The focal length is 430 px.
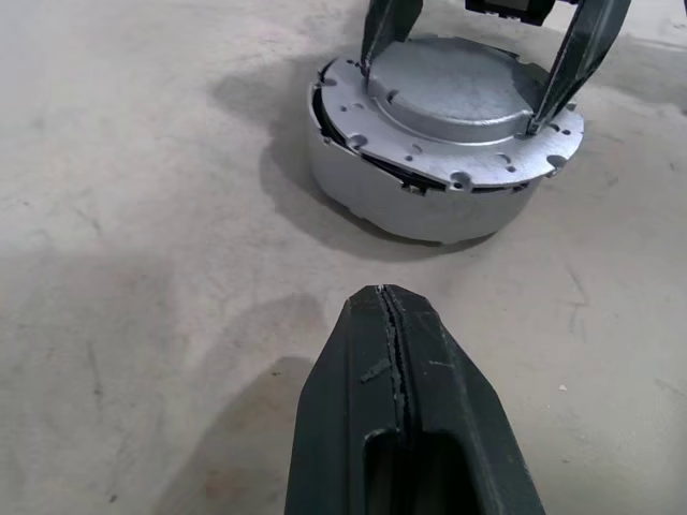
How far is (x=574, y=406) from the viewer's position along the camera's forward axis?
11.6 cm

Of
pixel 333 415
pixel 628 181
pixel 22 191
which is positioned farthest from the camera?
pixel 628 181

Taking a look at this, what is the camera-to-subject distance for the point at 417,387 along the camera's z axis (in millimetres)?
62

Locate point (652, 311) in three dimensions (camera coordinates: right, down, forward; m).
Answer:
(0.103, 0.017, 0.139)

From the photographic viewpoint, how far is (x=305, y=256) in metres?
0.137

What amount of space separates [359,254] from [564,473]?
0.271ft

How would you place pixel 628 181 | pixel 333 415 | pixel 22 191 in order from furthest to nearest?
pixel 628 181 > pixel 22 191 > pixel 333 415

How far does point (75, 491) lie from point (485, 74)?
6.71 inches

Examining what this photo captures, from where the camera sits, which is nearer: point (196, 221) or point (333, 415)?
point (333, 415)

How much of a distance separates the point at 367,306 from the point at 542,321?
7.4 cm

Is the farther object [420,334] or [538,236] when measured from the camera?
[538,236]

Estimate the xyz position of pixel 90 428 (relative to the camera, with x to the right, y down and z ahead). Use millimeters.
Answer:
(-61, 41, 100)

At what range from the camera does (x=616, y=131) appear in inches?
7.91

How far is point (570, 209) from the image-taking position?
0.533 feet

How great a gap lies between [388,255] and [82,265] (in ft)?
0.310

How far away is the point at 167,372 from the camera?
11.0cm

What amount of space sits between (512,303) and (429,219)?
0.038m

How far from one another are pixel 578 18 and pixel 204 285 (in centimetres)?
14.5

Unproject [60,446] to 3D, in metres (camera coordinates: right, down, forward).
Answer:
(-0.066, 0.044, 0.097)

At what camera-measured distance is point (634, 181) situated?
0.178 meters

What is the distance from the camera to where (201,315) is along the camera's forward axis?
12.1 centimetres

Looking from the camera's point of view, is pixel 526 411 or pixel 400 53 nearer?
pixel 526 411

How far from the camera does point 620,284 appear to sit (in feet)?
0.470
